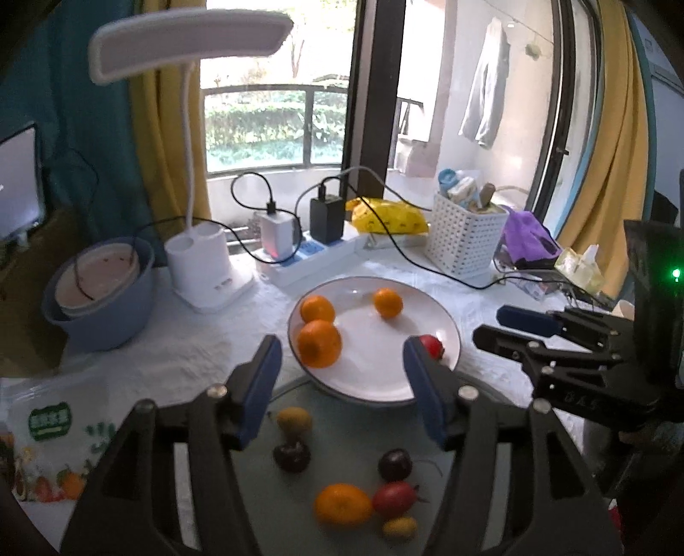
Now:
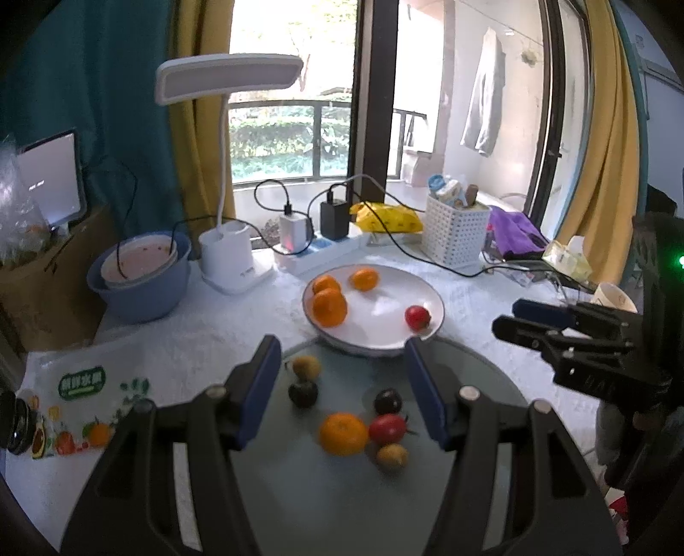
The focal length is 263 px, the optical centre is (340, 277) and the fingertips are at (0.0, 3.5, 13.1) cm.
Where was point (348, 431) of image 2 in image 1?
[348, 506]
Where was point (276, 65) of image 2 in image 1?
[255, 23]
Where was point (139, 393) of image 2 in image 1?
[106, 440]
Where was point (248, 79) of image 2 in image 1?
[216, 43]
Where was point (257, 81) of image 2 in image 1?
[230, 46]
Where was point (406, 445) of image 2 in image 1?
[415, 515]
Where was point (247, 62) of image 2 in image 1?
[216, 20]
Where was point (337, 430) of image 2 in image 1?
[334, 504]
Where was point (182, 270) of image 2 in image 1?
[147, 285]
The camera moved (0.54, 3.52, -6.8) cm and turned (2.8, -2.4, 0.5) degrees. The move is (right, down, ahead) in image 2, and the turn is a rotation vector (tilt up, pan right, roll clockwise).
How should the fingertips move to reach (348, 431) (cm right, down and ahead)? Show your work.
Match in image 1: (348, 506)
Lens distortion: too large to triangulate
Depth ≈ 17.7 cm
Right of the camera ≈ 0.7 cm
Down from the camera ≈ 11.9 cm
From the fingertips = (right, down, depth) - fingertips = (0.7, 11.9, 17.7) - (0.0, 3.5, 13.1) = (0.7, 8.4, 4.6) cm
If I closed now, would that point be between the fingertips? no
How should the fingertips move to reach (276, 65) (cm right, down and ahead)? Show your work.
Match in image 1: (255, 23)
Lens distortion: too large to triangulate
Depth ≈ 19.3 cm
Right of the camera ≈ -6.3 cm
Down from the camera ≈ -21.1 cm
From the fingertips = (right, down, depth) - fingertips = (-6.3, -21.1, 19.3) - (0.0, 3.5, 13.1) = (-6.3, -24.6, 6.2) cm
If I closed now, would that point be between the fingertips? no
